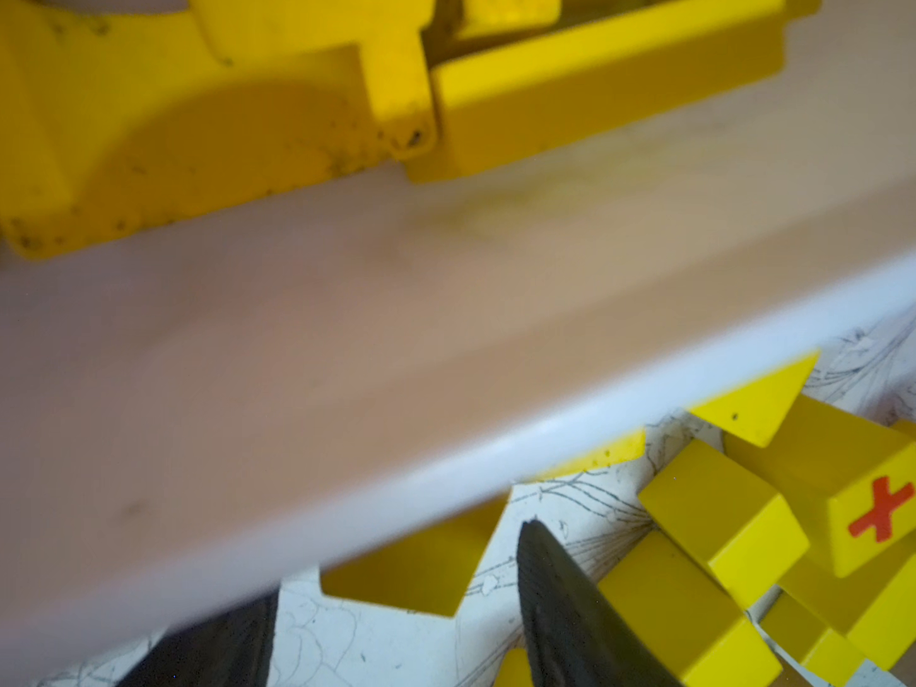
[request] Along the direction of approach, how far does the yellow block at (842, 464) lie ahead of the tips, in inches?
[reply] Estimated 0.6 in.
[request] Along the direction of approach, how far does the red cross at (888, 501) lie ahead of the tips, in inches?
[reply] Estimated 0.5 in.
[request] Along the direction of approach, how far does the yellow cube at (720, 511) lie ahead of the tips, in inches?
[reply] Estimated 0.5 in.
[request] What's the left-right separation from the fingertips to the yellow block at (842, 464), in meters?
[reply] 0.110 m right to line up with the yellow block at (842, 464).
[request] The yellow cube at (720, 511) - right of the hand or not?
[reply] yes
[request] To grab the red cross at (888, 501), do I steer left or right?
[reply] My answer: right.
